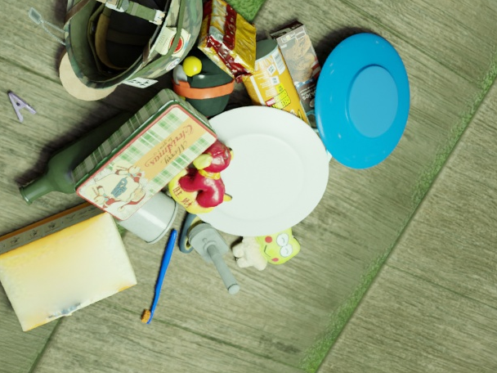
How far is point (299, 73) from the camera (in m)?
1.21
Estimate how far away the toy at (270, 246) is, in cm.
130.3
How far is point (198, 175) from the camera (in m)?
1.13
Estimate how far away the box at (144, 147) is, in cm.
110.9
